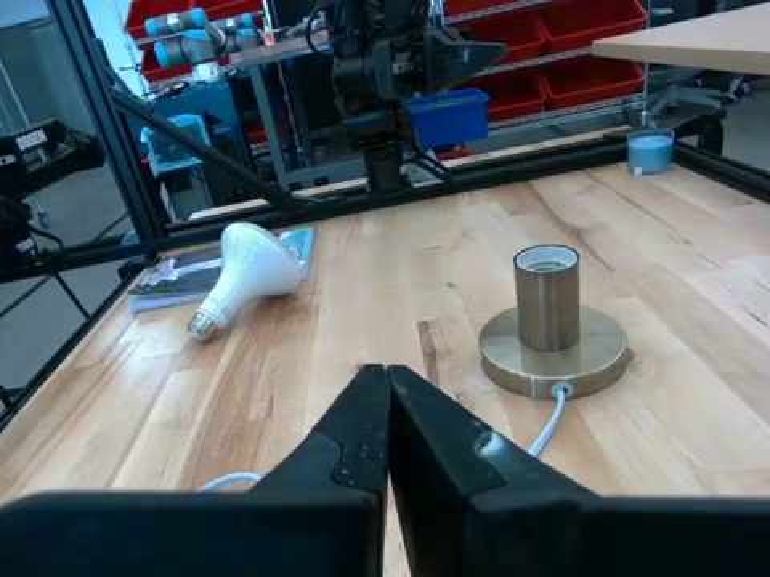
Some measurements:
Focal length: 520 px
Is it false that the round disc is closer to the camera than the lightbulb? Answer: No.
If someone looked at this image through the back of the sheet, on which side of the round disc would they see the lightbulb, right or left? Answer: Right.
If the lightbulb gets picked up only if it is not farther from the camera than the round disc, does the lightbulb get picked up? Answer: No.
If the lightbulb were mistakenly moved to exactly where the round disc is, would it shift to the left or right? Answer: Right.
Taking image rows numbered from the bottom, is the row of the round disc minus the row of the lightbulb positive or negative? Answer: Negative.
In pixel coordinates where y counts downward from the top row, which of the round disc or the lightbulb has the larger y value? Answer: The round disc.
